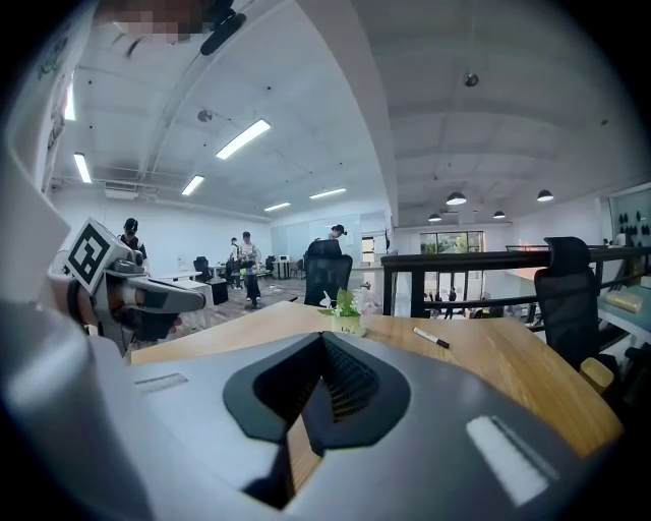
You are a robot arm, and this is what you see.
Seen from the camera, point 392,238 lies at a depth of 490.9 cm.
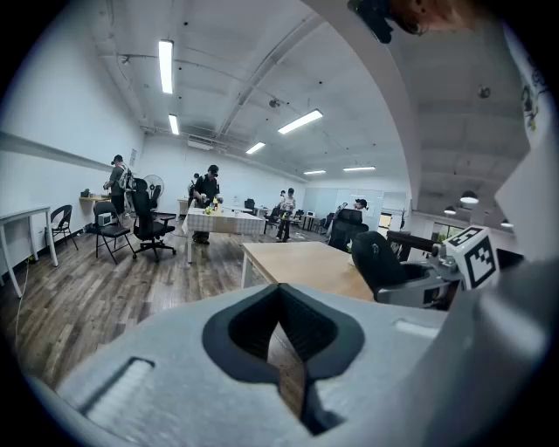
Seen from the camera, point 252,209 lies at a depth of 594.4 cm.
